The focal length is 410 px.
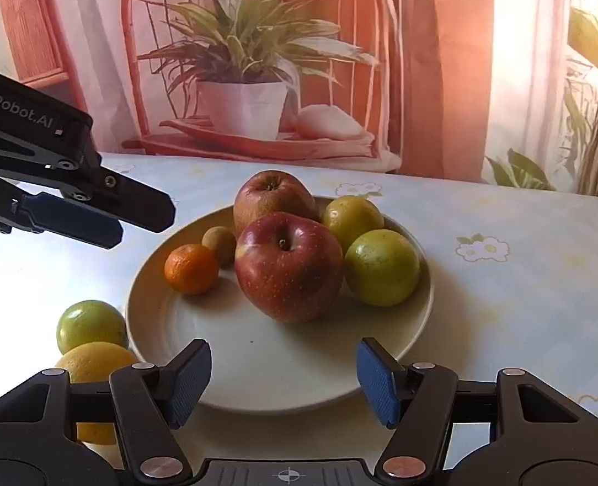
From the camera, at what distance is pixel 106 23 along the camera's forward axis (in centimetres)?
52.5

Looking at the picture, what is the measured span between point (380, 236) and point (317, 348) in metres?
0.076

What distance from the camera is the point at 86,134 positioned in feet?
0.403

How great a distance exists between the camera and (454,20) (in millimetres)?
394

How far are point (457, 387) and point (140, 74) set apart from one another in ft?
2.083

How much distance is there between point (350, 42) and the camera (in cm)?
44.7

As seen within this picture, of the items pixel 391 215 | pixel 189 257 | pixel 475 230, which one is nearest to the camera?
pixel 189 257

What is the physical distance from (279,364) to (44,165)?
0.534 feet

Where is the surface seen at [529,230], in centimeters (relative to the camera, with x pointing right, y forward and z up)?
(19.9, 31.6, 1.1)

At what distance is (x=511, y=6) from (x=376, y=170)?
280mm

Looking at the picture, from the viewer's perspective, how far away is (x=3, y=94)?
0.319 ft

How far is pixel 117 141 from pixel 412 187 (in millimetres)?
524

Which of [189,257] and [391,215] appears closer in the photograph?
[189,257]

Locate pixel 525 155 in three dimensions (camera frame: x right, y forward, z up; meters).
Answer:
(0.289, 0.462, 0.112)

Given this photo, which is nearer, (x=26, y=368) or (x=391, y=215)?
(x=26, y=368)

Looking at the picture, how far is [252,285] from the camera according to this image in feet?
0.741

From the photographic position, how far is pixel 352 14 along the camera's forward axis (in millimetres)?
424

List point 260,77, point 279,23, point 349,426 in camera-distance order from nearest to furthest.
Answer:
point 349,426, point 279,23, point 260,77

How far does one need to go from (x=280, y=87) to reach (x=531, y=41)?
321mm

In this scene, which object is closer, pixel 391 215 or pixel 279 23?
pixel 391 215

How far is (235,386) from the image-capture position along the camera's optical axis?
0.715 ft

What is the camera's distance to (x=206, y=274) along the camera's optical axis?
27.2 cm

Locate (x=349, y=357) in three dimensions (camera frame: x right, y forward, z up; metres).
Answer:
(0.029, 0.227, -0.065)
